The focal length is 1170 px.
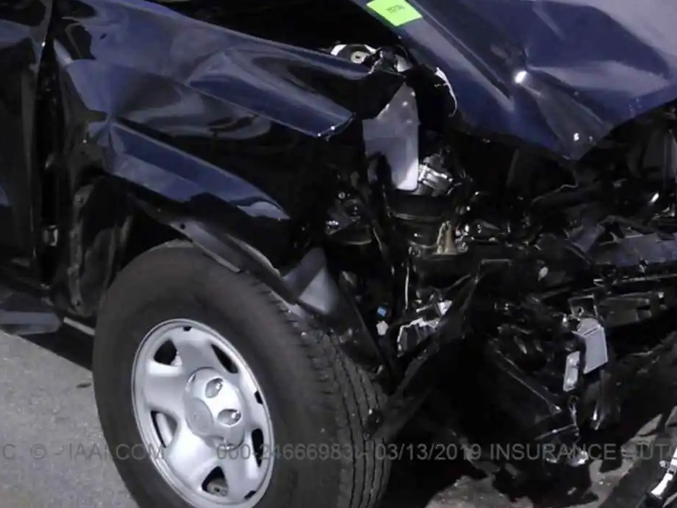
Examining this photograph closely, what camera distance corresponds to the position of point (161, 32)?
3050mm

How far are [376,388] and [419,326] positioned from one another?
0.18 m

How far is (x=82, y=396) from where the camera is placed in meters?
4.21

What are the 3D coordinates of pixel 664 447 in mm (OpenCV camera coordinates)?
(941, 557, 3575)

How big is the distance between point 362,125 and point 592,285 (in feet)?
2.43

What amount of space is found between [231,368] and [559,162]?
0.97m

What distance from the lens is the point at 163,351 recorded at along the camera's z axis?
318 centimetres

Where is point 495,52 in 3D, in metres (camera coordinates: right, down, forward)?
(0.38, -0.49, 2.87)

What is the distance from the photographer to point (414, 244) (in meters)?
2.89

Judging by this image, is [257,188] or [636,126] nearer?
[257,188]

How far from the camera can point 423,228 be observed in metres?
2.89

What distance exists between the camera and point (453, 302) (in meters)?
2.85

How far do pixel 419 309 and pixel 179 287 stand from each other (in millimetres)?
615

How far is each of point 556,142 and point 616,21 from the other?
22.8 inches

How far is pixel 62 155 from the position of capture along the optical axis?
10.8 feet

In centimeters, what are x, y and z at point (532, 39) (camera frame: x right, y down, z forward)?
(48, -53, 292)

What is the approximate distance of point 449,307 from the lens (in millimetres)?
2850

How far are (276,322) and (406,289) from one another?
0.34 metres

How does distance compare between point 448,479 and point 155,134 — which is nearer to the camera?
point 155,134

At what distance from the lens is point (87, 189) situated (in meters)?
3.22

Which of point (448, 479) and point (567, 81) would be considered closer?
point (567, 81)
